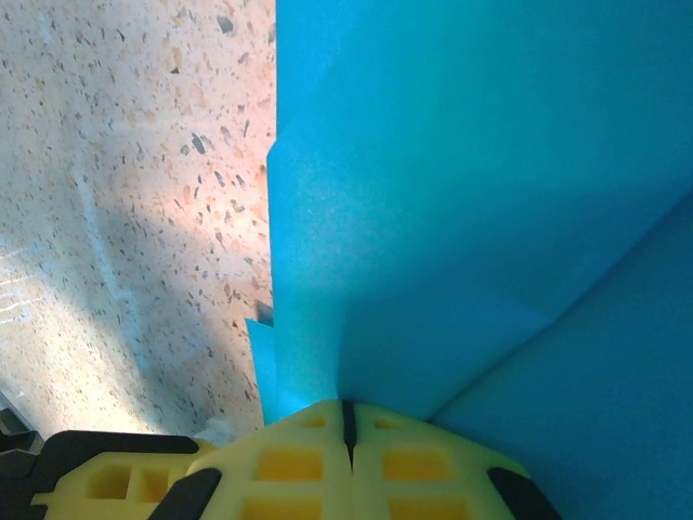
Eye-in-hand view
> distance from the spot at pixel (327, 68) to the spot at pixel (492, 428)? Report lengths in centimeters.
Roughly 6.4cm.
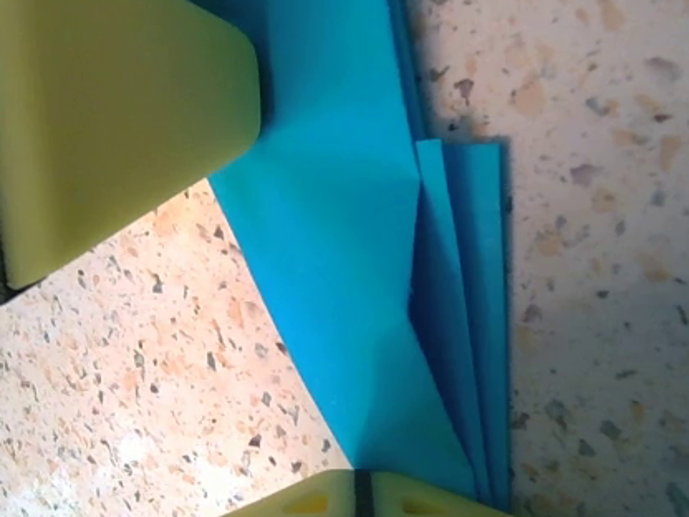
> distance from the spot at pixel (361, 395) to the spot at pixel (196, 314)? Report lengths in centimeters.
Roughly 3.7cm.
